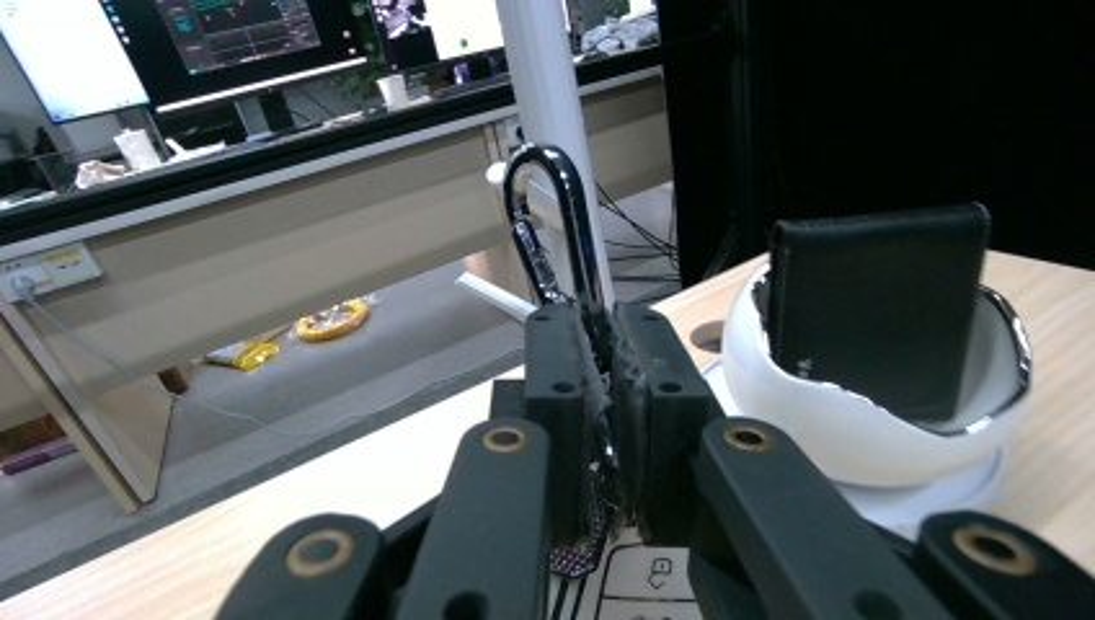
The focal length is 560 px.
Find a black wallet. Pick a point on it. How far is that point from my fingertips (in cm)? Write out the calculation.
Where the fingertips would meet: pixel (595, 347), depth ≈ 11.4 cm
Black wallet: pixel (876, 275), depth ≈ 26.2 cm
Ahead = object depth − fingertip depth = 26.2 − 11.4 = 14.8 cm
Right of the fingertips ≈ 14.5 cm
Down from the fingertips ≈ -2.4 cm
Straight-line distance = √(ahead² + right² + down²) = √(14.8² + 14.5² + (-2.4)²) = 20.9 cm
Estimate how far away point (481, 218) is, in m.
1.680
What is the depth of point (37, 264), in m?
1.168
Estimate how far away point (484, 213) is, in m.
1.676
